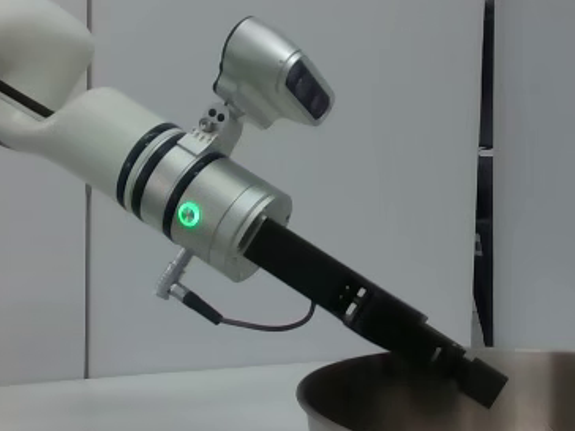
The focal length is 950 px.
Operator: How far off is point [522, 43] from whoever took this picture?
Robot: 96.0 cm
Operator: How far off is point [128, 196] from whoever took this picture?
Robot: 55.1 cm
Operator: How far off is point [432, 297] from whoever took this picture?
Robot: 99.8 cm
Operator: How far off is point [275, 294] from whoever took this picture?
Robot: 92.1 cm
Operator: How far off is point [444, 48] from whoever took this picture?
Robot: 97.2 cm
